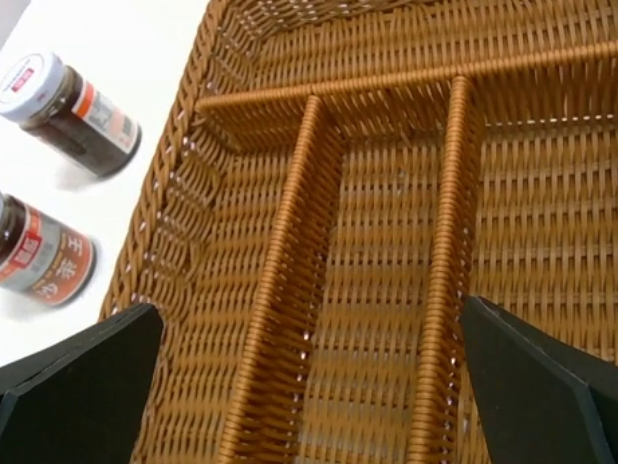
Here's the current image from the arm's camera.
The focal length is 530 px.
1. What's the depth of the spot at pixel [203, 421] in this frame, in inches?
12.0 inches
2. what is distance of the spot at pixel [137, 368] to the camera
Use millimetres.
132 millimetres
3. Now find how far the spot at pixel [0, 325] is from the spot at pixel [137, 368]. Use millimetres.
367 millimetres
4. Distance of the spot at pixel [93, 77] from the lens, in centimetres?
53.5 centimetres
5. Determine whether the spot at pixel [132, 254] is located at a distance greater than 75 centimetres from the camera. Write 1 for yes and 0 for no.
0
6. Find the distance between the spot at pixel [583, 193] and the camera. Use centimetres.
26.3 centimetres
